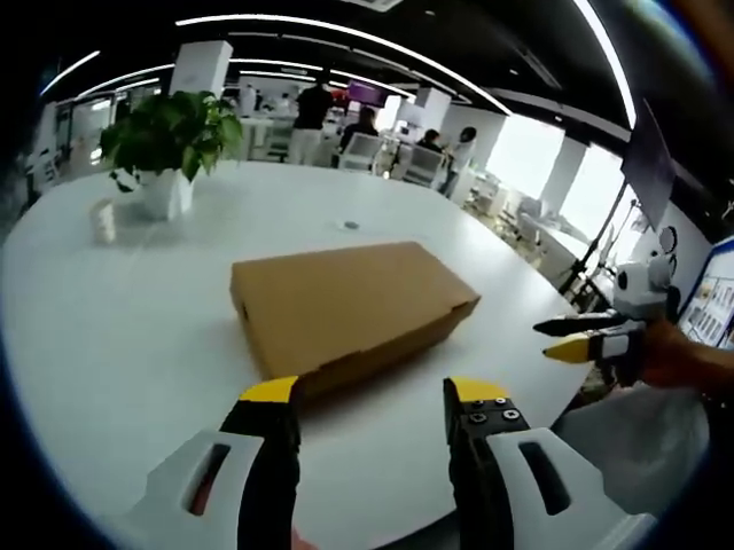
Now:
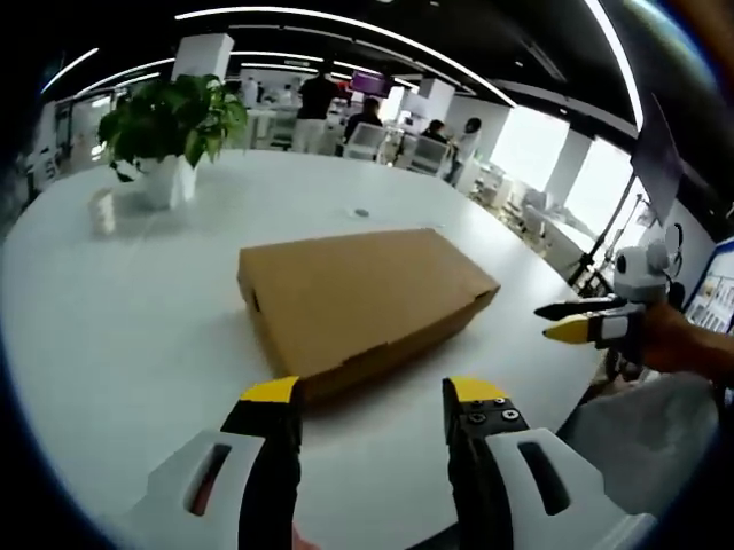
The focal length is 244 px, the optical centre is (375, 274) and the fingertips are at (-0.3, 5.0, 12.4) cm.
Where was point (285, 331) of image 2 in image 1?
[271, 338]
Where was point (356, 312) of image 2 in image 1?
[337, 321]
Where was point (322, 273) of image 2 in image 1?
[308, 285]
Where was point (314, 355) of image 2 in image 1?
[297, 360]
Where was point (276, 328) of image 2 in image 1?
[263, 336]
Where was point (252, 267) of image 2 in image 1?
[243, 280]
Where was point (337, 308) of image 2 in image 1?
[320, 318]
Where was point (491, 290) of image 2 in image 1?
[470, 301]
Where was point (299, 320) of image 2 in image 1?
[285, 328]
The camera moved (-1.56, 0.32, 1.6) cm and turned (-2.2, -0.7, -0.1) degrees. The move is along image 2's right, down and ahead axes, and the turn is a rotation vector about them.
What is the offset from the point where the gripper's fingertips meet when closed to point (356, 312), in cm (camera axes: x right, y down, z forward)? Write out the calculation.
Same point in image 1: (337, 321)
Lens distortion: small
Without the rotation = (337, 321) rotated by (2.2, 0.7, 0.1) degrees = (340, 311)
Disparity in x = 340 - 356 = -16 px
Pixels from centre = 340 - 375 = -35 px
Depth = (focal length * move right - pixels from centre * move ahead) / disparity = (244 * (-1.56) - (-35) * 1.6) / (-16) = (-380.64 - (-56)) / (-16) = -324.64 / (-16) = 20.3 cm
Right of the camera = (x - centre x) * depth / focal length = (356 - 375) * 20.3 / 244 = -1.6 cm
Down from the camera = (y - centre y) * depth / focal length = (312 - 274) * 20.3 / 244 = 3.2 cm
From the fingertips = (right, down, depth) - fingertips = (-1.6, 3.2, 20.3) - (-0.3, 5.0, 12.4) = (-1.3, -1.8, 7.9) cm
Between the fingers? no
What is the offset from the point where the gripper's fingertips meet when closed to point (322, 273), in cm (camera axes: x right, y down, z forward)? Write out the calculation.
Same point in image 1: (308, 285)
Lens distortion: too large to triangulate
Estimated depth ≈ 23.4 cm
Right of the camera = (x - centre x) * depth / focal length = (322 - 375) * 23.4 / 244 = -5.1 cm
Down from the camera = (y - centre y) * depth / focal length = (273 - 274) * 23.4 / 244 = -0.1 cm
From the fingertips = (right, down, depth) - fingertips = (-5.1, -0.1, 23.4) - (-0.3, 5.0, 12.4) = (-4.8, -5.1, 11.0) cm
Between the fingers? no
